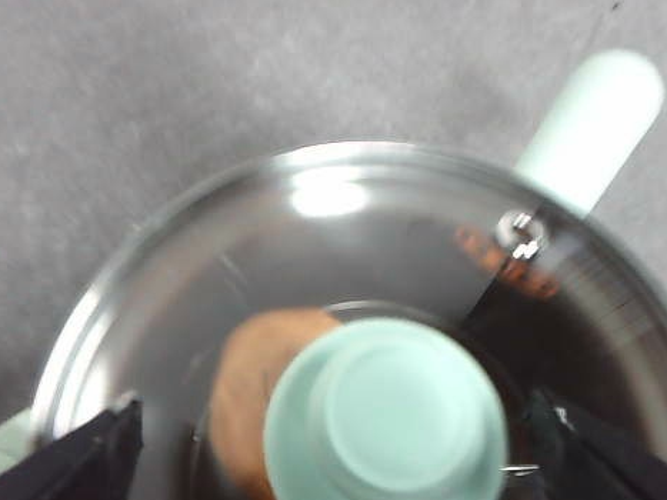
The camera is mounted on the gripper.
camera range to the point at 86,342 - 15.7 centimetres
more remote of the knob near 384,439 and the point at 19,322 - the point at 19,322
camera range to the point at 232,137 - 35.1 centimetres
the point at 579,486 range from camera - 10.1 centimetres
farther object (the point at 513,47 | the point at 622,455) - the point at 513,47
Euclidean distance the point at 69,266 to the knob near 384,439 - 25.2 centimetres
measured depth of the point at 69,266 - 32.1 centimetres
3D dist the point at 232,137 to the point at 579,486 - 28.5 centimetres
